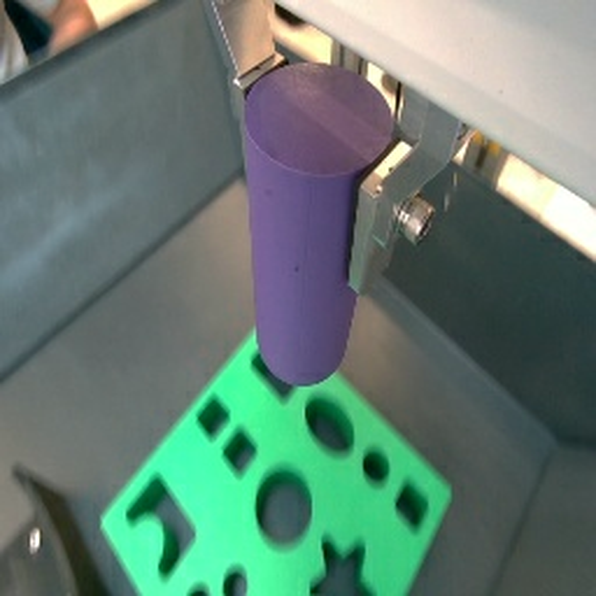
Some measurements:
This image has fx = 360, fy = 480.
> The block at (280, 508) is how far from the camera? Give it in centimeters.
36.9 centimeters
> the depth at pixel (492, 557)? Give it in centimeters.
35.3 centimeters
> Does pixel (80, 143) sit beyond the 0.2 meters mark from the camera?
yes
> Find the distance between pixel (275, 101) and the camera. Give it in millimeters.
121 millimeters
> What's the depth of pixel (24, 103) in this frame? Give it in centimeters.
42.4 centimeters
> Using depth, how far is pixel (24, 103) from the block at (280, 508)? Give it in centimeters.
45.4 centimeters
